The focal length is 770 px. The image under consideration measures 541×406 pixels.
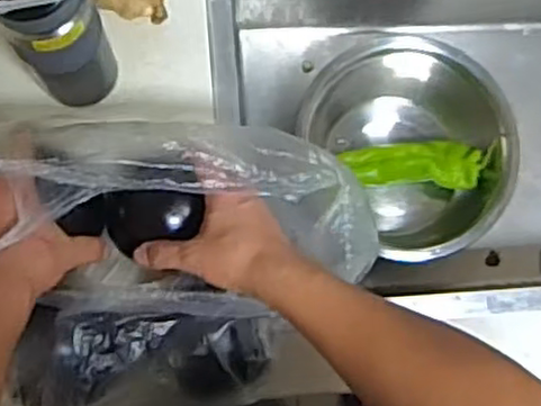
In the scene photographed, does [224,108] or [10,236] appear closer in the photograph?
[10,236]

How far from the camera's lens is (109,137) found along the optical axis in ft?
2.040

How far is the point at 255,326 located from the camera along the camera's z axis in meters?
0.644

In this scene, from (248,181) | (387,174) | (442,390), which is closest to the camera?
(442,390)

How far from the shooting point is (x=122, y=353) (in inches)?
24.36

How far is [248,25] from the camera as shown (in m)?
0.971

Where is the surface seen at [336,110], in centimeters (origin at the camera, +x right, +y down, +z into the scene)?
(7.8, -10.7, 90.4)

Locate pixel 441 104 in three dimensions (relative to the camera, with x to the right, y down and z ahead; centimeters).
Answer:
(21.7, -12.5, 97.4)

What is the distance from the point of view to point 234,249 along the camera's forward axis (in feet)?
1.899

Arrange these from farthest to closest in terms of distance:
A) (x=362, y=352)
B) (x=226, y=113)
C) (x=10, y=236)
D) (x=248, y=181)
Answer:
(x=226, y=113)
(x=248, y=181)
(x=10, y=236)
(x=362, y=352)

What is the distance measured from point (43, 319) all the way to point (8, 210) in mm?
92

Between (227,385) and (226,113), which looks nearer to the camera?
(227,385)

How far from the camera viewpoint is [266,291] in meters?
0.553

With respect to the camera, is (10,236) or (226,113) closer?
(10,236)

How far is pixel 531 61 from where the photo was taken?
1.018m

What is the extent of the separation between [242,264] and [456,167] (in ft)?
1.424

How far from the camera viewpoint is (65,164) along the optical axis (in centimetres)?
59.6

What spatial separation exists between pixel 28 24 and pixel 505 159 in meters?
0.568

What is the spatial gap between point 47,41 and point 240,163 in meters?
0.170

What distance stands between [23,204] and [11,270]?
6.2 cm

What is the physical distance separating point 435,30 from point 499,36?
3.38 inches

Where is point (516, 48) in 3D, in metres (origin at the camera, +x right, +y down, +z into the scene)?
(0.329, -0.205, 1.024)

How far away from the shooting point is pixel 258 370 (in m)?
0.648
